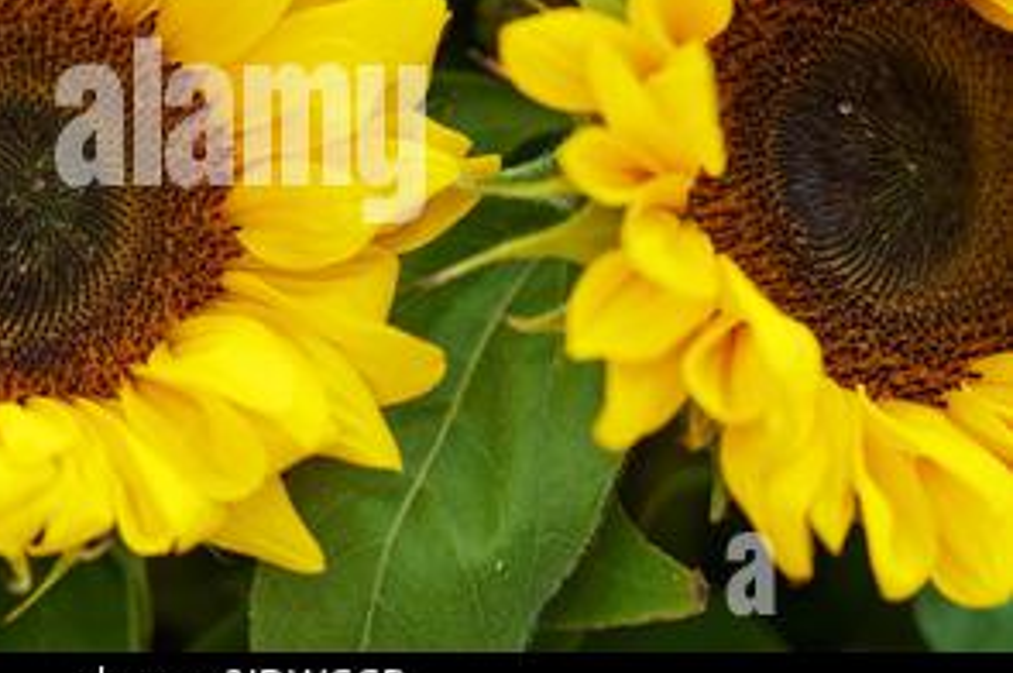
As far as I can tell, the background leaf located at column 458, row 482 is five hundred ninety-two millimetres from the camera.
